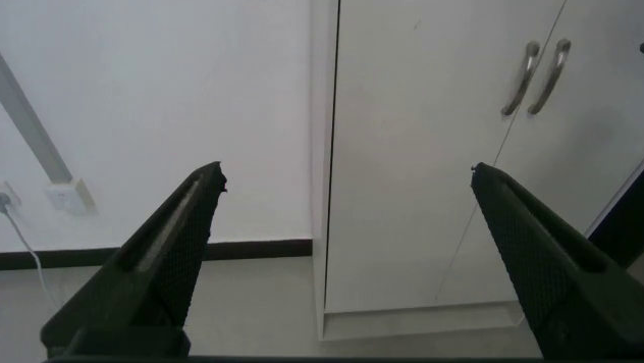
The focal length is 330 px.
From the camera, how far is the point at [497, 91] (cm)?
39.8 centimeters
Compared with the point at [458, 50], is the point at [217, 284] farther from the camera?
yes
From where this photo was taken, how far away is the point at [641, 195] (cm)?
59.2 centimeters
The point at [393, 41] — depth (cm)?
34.3 centimeters
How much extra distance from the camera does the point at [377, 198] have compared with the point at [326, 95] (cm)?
11.8 centimeters
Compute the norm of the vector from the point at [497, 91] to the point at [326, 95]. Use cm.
21.0 centimeters
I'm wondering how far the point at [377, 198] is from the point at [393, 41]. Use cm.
22.0 centimeters
